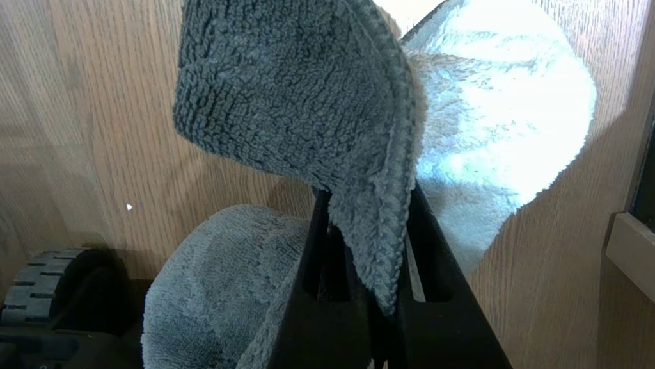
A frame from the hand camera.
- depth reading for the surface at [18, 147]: 47.5 cm.
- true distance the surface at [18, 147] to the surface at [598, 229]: 70.0 cm.
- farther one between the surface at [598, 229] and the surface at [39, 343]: The surface at [598, 229].
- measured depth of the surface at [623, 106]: 44.0 cm.
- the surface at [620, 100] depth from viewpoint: 43.8 cm.
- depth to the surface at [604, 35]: 41.1 cm.
